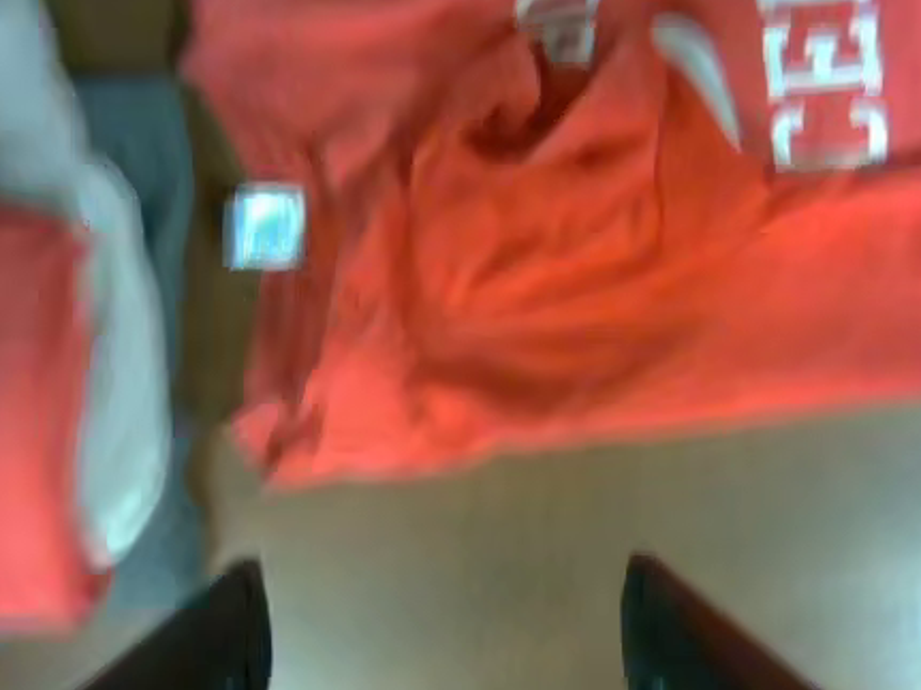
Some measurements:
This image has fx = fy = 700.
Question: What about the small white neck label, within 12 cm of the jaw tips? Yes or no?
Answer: No

